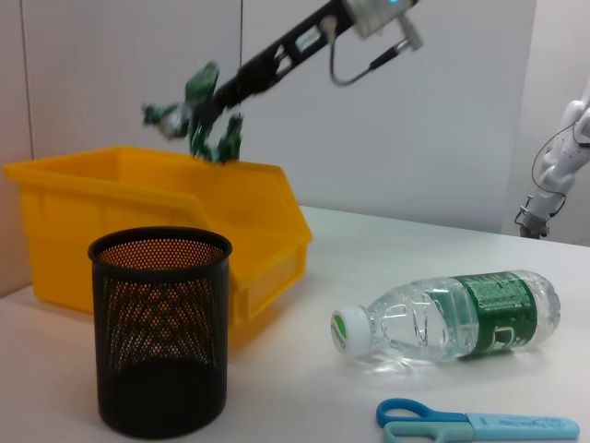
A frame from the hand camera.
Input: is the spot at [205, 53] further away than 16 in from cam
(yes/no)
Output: yes
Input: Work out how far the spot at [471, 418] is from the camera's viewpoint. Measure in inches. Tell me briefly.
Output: 13.3 in or so.
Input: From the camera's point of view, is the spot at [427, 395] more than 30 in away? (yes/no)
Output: no
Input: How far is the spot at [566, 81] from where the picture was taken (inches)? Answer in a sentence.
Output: I'd say 86.8 in.
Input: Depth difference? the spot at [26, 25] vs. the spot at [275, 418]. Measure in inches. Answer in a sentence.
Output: The spot at [26, 25] is 5.7 in farther back.
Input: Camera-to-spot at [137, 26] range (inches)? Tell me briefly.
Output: 24.6 in, roughly.
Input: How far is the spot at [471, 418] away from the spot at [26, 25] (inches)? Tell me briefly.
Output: Estimated: 18.4 in.
